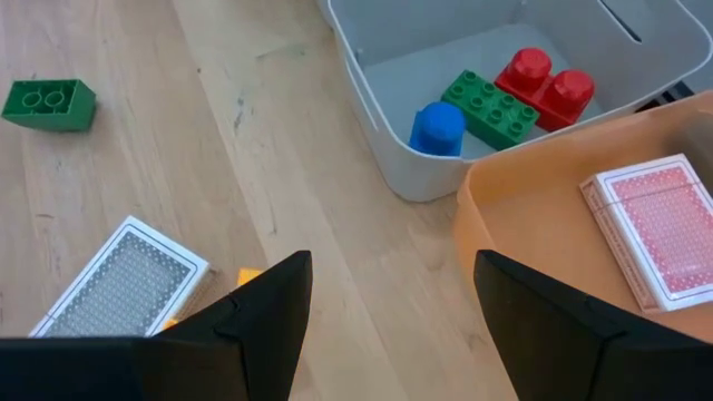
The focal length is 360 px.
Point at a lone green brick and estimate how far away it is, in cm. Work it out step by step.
Position in the image: (48, 103)
Edges: (47, 80), (47, 129)
Size in pixels = 129 - 80 = 49 px
Physical size ≈ 3.7 cm
Depth = focal length * physical size / size in pixels = 360 * 3.7 / 49 = 27.2 cm
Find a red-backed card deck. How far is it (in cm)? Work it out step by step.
Position in the image: (652, 227)
Edges: (632, 166), (701, 303)
Size in pixels = sqrt((701 - 632)^2 + (303 - 166)^2) = 153 px
Physical size ≈ 8.9 cm
Depth = focal length * physical size / size in pixels = 360 * 8.9 / 153 = 20.9 cm
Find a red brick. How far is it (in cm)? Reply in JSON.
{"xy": [546, 82], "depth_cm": 25.8}
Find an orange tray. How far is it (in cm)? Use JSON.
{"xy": [524, 235], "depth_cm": 23.9}
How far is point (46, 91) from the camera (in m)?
0.266
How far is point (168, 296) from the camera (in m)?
0.211
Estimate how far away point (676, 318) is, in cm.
21.8
